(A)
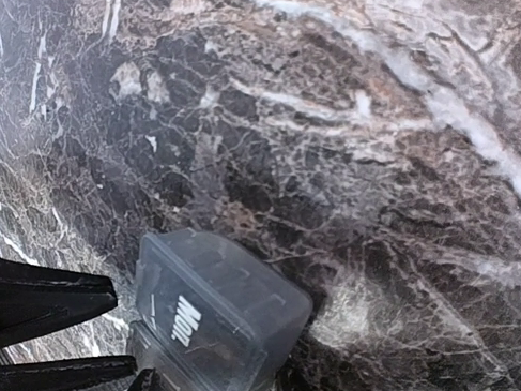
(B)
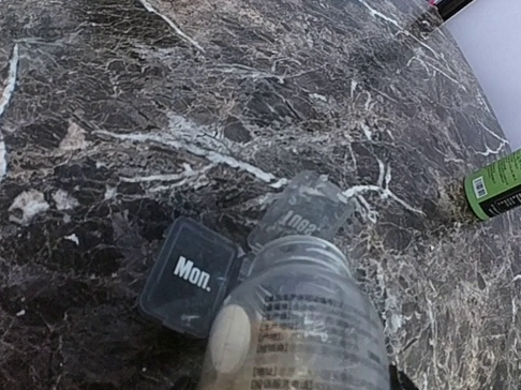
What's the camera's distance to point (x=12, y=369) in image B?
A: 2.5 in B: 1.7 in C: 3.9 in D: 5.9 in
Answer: C
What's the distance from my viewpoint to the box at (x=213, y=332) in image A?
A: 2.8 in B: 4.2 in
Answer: A
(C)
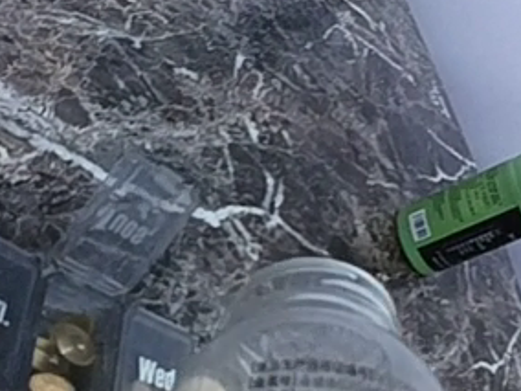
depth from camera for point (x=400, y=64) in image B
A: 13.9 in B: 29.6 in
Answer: A
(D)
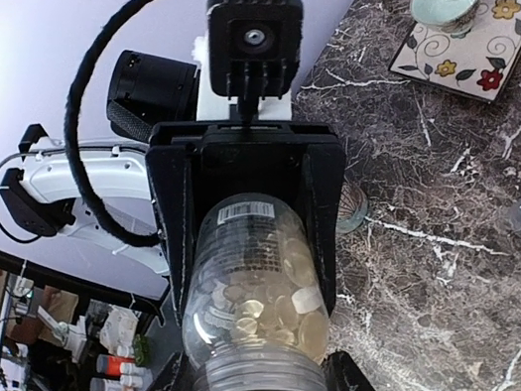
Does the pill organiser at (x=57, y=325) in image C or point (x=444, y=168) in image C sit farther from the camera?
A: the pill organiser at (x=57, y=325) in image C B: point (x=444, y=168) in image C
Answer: B
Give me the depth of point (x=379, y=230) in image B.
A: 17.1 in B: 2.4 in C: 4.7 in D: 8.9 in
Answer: D
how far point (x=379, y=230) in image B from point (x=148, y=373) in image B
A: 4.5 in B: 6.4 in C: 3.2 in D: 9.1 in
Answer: B
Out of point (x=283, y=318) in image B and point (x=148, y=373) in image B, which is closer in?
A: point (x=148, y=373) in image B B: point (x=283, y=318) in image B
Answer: B
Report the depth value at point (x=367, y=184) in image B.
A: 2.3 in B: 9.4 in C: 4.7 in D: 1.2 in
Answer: B
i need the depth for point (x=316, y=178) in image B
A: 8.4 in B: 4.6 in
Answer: A
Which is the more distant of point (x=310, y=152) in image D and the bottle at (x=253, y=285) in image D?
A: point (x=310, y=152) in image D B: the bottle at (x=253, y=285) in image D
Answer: A
